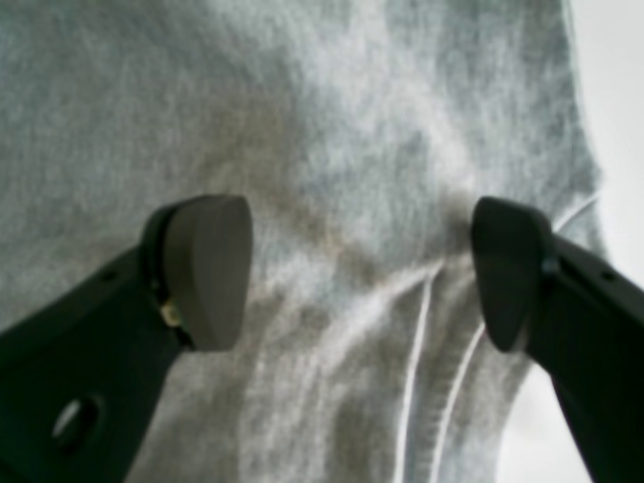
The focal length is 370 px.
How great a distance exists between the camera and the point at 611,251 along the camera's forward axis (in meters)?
0.122

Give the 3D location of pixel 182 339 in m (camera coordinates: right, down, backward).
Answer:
(-0.030, 0.022, -0.084)

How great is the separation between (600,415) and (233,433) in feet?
0.335

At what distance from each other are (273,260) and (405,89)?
66mm

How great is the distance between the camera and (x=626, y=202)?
0.122 meters

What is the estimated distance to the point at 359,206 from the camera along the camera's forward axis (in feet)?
0.353

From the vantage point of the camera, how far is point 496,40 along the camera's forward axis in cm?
11.4

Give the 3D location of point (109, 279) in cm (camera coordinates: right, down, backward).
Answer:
(-3.9, 0.7, -7.3)

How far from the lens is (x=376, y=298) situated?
0.359 ft

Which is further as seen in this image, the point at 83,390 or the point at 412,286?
the point at 412,286

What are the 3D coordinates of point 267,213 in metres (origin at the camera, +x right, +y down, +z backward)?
(-0.016, -0.008, -0.111)

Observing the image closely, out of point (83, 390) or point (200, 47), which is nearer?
point (83, 390)

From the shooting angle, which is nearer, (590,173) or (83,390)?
(83,390)

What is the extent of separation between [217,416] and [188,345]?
0.155ft

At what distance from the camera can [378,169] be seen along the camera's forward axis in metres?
0.107

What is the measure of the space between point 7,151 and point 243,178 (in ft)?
0.237

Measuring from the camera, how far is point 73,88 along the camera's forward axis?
118 mm

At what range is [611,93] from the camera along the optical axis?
124mm

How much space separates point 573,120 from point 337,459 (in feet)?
0.447

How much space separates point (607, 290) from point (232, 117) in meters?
0.103

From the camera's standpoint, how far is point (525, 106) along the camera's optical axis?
4.23 inches
